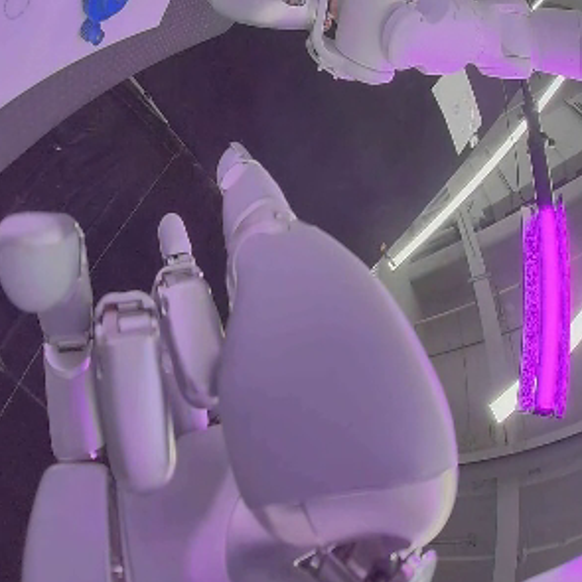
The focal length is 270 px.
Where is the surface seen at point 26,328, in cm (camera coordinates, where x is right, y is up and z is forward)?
(-71.5, -10.3, 49.5)

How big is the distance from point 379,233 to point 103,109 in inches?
49.86

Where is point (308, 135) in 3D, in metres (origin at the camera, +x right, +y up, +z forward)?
(0.082, 0.500, 1.001)

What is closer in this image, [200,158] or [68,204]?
[68,204]

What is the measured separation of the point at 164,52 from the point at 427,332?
10.606 feet

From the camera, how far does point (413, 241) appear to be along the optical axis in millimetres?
2532

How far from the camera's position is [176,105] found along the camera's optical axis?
84.6 cm

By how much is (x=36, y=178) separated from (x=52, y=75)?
58.0 centimetres

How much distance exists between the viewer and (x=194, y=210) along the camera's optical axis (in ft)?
3.096

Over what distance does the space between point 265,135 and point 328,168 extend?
0.293 m

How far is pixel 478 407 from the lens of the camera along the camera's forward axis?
249.3cm

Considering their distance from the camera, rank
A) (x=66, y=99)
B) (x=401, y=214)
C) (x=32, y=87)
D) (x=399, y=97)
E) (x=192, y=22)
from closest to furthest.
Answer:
(x=32, y=87)
(x=66, y=99)
(x=192, y=22)
(x=399, y=97)
(x=401, y=214)

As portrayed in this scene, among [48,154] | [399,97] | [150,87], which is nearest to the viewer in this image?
[48,154]

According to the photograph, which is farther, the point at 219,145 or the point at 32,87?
the point at 219,145

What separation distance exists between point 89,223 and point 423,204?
55.93 inches

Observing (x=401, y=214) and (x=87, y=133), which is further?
(x=401, y=214)

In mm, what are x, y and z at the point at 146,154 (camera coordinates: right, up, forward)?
(-517, 395, 818)

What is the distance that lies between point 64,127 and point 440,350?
3.452 metres

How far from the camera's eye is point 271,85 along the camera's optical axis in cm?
88.2

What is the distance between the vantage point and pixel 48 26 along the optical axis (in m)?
0.120

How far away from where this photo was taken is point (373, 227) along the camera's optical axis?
1.261 m

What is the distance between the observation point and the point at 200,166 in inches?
38.95

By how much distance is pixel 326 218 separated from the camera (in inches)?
46.67
